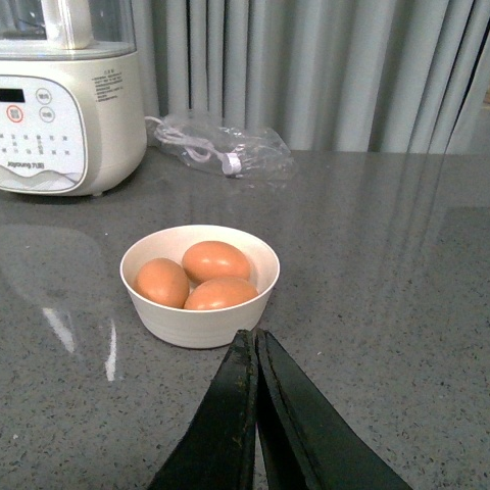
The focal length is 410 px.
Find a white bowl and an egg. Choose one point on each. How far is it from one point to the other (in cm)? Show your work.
White bowl: at (210, 329), depth ≈ 27.1 cm
Egg: at (160, 281), depth ≈ 29.4 cm
Offset across the image ≈ 4.7 cm
Depth offset = 29.4 − 27.1 = 2.3 cm
Total distance = √(offset across the image² + depth offset²) = √(4.7² + 2.3²) = 5.2 cm
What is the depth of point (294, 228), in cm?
45.7
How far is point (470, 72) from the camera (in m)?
0.639
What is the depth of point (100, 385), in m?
0.265
